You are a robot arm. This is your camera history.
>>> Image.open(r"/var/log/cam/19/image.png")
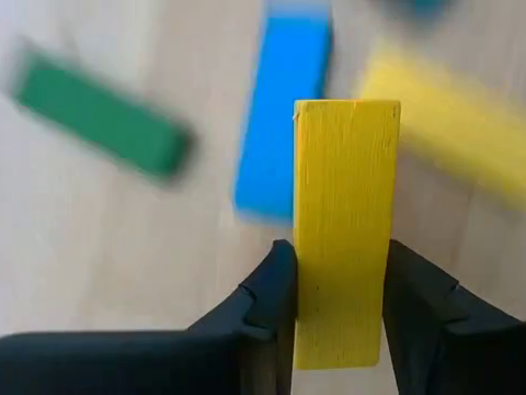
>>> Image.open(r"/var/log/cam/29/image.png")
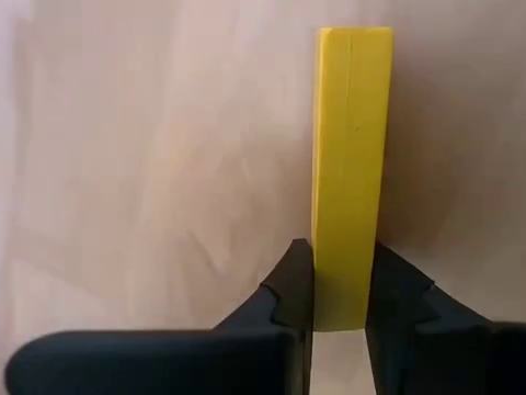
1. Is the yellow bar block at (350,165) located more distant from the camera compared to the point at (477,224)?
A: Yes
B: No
B
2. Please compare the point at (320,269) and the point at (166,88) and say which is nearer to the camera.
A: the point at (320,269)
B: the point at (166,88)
A
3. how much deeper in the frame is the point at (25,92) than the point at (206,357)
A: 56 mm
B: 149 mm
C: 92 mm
C
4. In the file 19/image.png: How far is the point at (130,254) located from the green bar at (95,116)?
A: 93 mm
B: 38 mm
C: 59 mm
C
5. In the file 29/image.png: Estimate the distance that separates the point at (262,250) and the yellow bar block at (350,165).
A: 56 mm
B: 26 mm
A
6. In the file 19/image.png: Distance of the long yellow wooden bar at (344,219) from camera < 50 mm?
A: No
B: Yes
A
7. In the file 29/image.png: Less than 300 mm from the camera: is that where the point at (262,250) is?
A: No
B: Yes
B
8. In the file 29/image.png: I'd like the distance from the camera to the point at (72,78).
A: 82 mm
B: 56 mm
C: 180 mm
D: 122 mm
D
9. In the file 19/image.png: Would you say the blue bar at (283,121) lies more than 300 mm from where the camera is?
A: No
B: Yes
A
